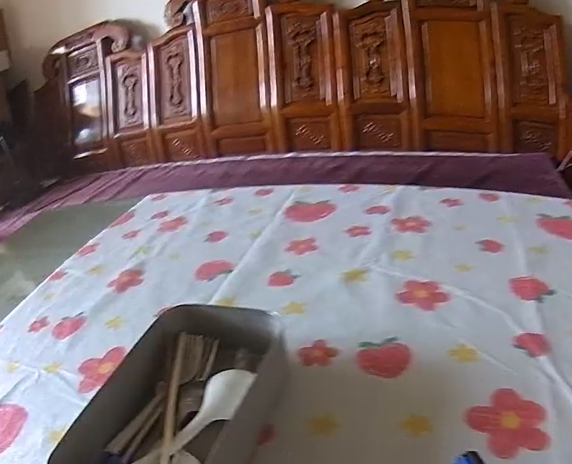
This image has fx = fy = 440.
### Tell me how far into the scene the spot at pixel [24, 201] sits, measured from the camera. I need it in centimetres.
approximately 162.9 cm

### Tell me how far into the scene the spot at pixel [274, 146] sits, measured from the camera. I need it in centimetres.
approximately 147.8 cm

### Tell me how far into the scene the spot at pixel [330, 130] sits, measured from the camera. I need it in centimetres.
approximately 139.9 cm

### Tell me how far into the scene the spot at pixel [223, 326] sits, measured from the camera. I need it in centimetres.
approximately 39.2 cm

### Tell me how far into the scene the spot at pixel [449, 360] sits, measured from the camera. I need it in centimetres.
approximately 35.7 cm

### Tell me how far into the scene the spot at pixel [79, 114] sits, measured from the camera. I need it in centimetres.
approximately 175.9 cm

